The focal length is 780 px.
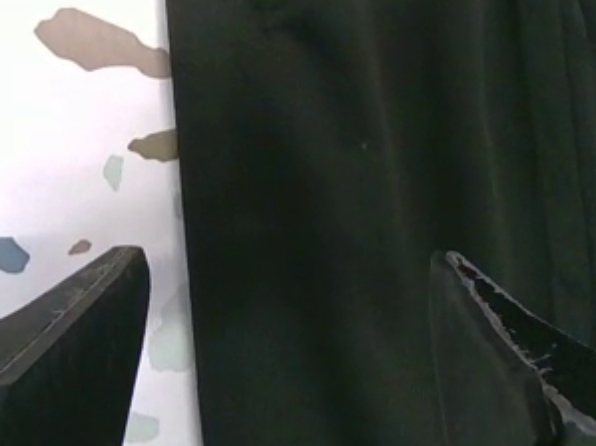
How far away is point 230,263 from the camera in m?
0.194

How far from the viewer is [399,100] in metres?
0.194

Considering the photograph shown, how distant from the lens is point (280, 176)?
0.191 meters

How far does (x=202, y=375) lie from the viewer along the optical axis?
20.0cm

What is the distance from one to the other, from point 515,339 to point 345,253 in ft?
0.340

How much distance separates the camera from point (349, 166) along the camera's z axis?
19.5 cm

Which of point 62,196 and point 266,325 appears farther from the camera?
point 266,325

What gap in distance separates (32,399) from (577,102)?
6.47 inches

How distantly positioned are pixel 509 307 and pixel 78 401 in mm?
62

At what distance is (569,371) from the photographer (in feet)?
0.294

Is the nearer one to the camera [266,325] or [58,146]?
[58,146]

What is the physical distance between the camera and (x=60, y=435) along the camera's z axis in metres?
0.104

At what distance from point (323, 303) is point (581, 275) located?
8.0 centimetres

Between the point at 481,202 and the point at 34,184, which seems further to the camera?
the point at 481,202

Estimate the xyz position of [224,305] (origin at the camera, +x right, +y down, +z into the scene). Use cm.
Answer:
(-1.8, 2.0, 19.6)

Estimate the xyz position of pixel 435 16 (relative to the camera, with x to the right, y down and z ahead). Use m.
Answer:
(0.034, -0.052, 0.190)

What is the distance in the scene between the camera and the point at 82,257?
18.3 cm

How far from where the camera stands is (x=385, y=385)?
216 millimetres

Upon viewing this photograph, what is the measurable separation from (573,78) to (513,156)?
0.026 m

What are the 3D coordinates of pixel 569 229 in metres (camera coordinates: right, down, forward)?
(0.077, 0.002, 0.220)
